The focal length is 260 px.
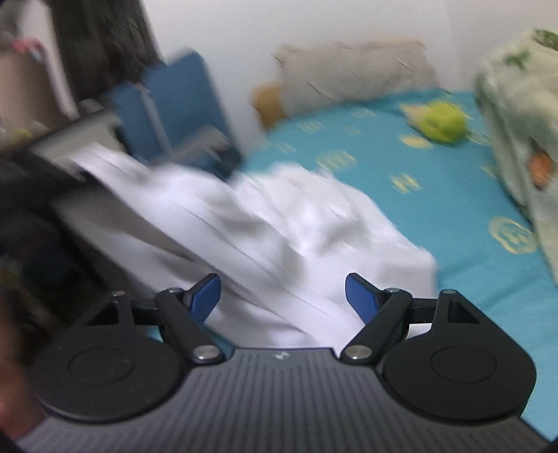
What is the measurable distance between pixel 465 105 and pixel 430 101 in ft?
0.508

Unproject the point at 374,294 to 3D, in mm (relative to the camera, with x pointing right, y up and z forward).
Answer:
(38, -33, 99)

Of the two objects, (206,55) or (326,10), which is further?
(206,55)

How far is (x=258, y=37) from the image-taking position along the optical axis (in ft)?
3.459

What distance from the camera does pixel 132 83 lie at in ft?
4.219

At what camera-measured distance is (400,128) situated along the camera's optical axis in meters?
0.657

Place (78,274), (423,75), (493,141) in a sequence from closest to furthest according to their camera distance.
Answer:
(493,141)
(423,75)
(78,274)

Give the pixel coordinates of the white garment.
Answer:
(272,227)

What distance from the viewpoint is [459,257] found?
0.245 m

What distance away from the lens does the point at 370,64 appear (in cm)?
90.0

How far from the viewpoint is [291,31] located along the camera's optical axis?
1025 millimetres

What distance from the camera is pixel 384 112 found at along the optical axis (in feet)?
2.724

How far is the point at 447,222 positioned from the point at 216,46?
4.314 ft

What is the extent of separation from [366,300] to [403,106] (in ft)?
3.063

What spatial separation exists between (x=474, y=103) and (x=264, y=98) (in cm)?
91.2

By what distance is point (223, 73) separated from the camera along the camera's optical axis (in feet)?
3.862

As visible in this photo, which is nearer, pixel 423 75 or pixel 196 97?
pixel 423 75

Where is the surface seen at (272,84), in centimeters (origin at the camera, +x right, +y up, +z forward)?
(-4.9, 65.0, 116.8)
